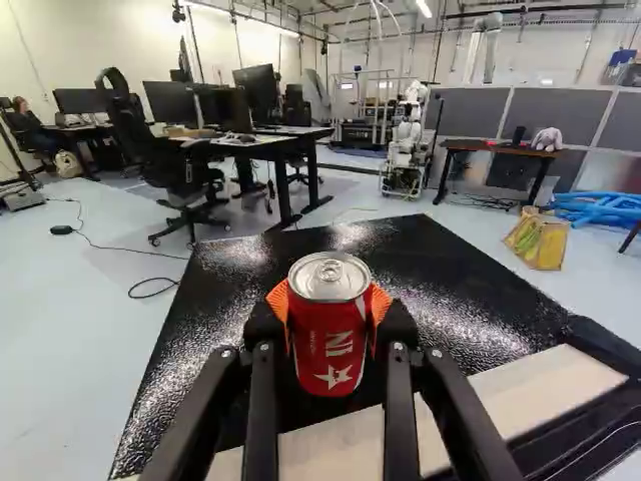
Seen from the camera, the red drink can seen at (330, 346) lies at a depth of 0.16 m.
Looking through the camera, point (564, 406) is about 0.19 m away.
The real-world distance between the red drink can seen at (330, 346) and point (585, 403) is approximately 0.23 m.
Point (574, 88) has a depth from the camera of 2.27 m.
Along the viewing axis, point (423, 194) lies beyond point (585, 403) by 2.88 m.
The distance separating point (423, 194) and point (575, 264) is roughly 1.67 m.
